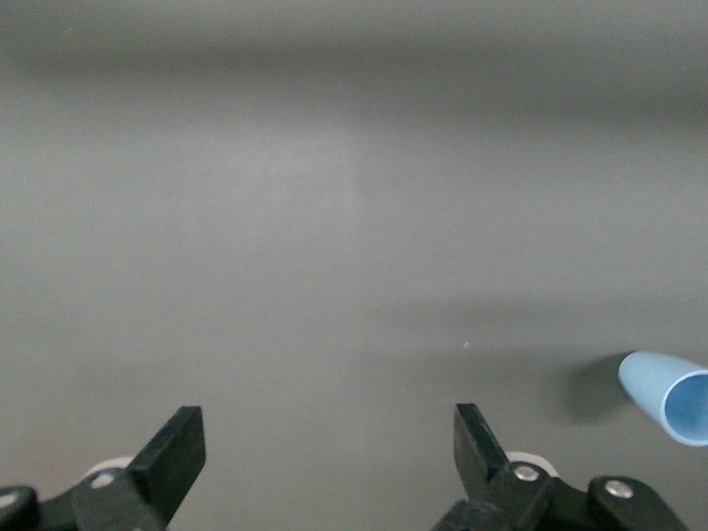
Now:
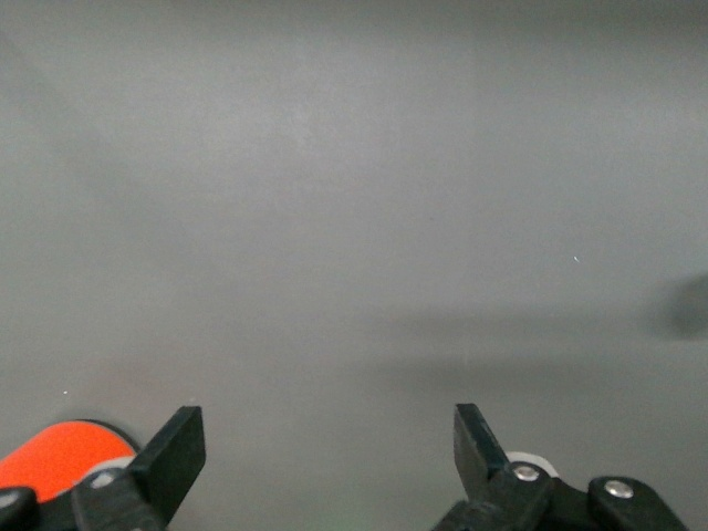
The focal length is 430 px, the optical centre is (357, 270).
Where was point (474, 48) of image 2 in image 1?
[354, 138]
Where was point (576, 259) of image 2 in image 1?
[467, 342]
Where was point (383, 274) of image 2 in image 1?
[275, 358]
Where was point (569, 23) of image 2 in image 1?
[446, 114]
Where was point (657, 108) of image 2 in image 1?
[538, 195]
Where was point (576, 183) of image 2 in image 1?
[463, 268]
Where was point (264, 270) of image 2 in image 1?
[160, 354]
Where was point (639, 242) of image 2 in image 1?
[529, 326]
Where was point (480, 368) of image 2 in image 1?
[377, 451]
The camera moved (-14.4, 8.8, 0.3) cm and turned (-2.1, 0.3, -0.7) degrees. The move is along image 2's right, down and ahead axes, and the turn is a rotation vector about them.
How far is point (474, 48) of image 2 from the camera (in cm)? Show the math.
In image 1: (354, 138)
Lens distortion: small
With the camera's turn undone = (354, 138) rotated by (2.1, -0.3, 0.7) degrees = (353, 121)
Disparity in x = 353 - 474 = -121 px
Pixels from centre = 353 - 357 = -4 px
Depth = (focal length × move right - pixels from centre × move ahead) / disparity = (430 × (-14.4) - (-4) × 0.3) / (-121) = (-6192 - (-1.2)) / (-121) = -6190.8 / (-121) = 51.2 cm
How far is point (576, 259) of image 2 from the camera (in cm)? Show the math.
In image 1: (467, 342)
Lens distortion: small
With the camera's turn undone = (467, 342) rotated by (2.1, -0.3, 0.7) degrees = (463, 327)
Disparity in x = 463 - 576 = -113 px
Pixels from centre = 463 - 357 = 106 px
Depth = (focal length × move right - pixels from centre × move ahead) / disparity = (430 × (-14.4) - 106 × 0.3) / (-113) = (-6192 - 31.8) / (-113) = -6223.8 / (-113) = 55.1 cm
